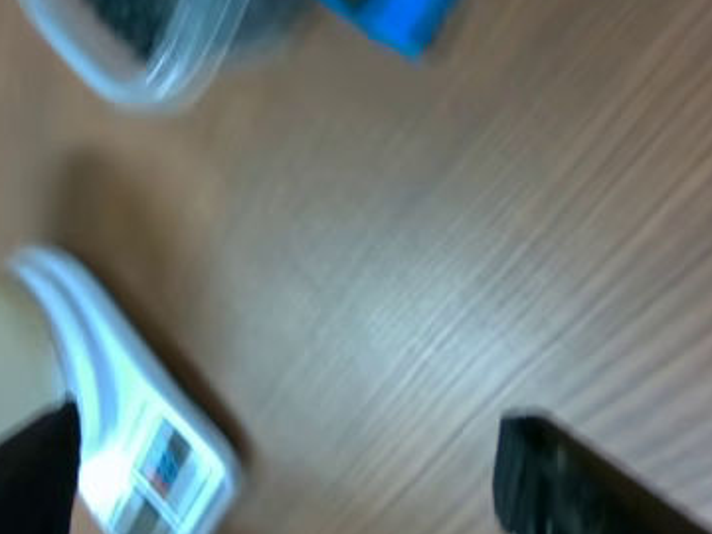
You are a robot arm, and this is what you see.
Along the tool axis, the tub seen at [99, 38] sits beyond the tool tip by 181 mm.
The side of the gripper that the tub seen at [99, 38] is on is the left.
